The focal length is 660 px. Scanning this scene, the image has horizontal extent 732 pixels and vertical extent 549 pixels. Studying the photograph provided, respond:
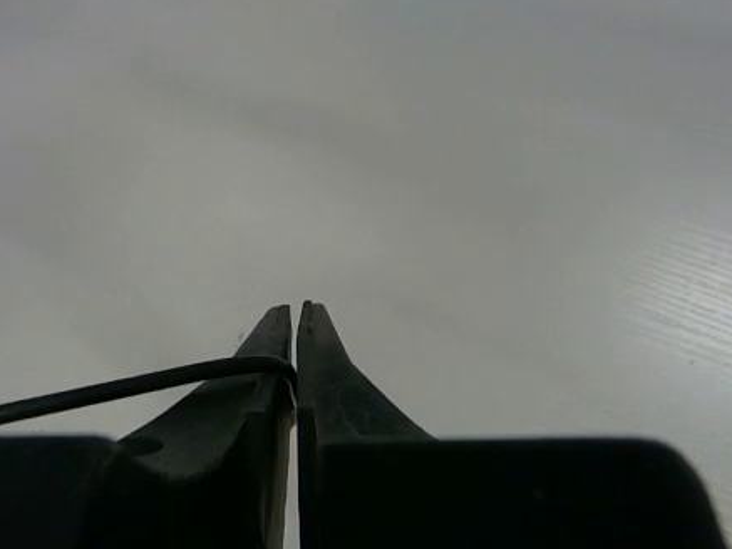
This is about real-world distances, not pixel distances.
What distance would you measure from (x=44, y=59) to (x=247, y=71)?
0.184m

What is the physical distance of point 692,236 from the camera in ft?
1.001

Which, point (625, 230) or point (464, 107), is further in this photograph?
point (464, 107)

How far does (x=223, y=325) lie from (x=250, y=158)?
4.01 inches

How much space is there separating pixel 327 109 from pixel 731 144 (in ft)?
0.680

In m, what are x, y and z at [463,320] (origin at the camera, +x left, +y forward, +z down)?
(-0.047, 0.329, 0.022)

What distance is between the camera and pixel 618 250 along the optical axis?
31.4 centimetres

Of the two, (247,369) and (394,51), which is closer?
(247,369)

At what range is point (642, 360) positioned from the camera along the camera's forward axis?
0.299 metres

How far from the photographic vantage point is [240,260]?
14.86 inches

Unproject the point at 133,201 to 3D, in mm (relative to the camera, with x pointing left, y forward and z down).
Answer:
(149, 413, -47)

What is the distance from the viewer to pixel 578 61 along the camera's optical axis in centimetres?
34.3

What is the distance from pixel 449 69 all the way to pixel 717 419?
8.47 inches

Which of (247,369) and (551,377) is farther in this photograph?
(551,377)

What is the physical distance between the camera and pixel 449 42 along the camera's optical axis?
37.0cm

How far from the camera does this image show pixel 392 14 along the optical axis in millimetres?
387

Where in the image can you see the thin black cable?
(82, 399)

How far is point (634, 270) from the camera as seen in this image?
0.310 meters
